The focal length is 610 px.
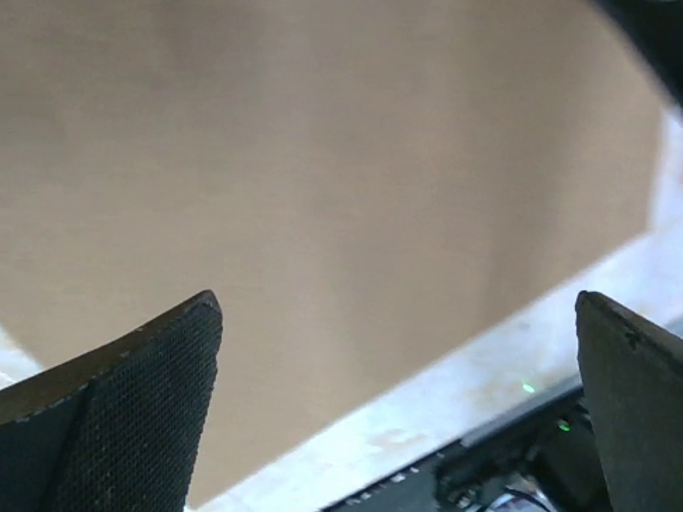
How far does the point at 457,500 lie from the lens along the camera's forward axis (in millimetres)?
433

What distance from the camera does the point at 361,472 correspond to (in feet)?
1.22

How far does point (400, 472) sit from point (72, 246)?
270 millimetres

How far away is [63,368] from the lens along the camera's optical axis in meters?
0.10

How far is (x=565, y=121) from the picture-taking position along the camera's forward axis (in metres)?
0.27

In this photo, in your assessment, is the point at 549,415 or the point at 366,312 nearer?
the point at 366,312

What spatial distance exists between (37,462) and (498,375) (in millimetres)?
336

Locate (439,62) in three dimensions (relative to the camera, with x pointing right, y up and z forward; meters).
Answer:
(0.037, 0.072, 0.219)

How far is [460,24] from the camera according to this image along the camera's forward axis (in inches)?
8.42

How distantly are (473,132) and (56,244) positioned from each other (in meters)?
0.16

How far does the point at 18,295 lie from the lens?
20.4 centimetres

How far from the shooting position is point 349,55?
0.20 meters

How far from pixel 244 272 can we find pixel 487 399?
220 mm

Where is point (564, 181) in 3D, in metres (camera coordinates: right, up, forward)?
(0.112, 0.037, 0.295)

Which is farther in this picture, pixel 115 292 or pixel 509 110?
pixel 509 110

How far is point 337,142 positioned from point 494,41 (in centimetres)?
7.2

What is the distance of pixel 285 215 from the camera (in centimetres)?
23.1

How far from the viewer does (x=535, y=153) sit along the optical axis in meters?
0.27

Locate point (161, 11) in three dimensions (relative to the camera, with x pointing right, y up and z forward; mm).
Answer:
(-50, 68, 170)

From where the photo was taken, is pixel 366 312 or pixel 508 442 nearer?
pixel 366 312

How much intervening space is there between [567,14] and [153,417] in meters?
0.21

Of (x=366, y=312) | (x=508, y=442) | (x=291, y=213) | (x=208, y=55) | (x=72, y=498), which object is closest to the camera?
(x=72, y=498)

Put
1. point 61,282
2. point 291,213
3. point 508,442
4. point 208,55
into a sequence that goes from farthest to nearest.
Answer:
point 508,442, point 291,213, point 61,282, point 208,55
